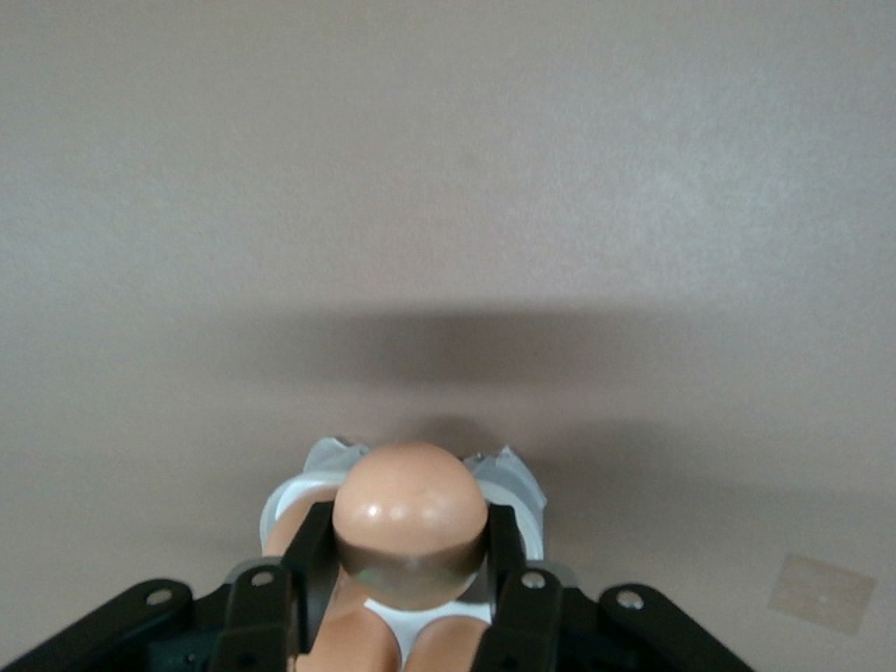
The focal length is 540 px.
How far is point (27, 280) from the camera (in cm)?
24.6
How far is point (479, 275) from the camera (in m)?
0.20
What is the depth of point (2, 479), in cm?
26.3
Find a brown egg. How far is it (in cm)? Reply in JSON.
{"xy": [409, 511], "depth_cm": 13.3}
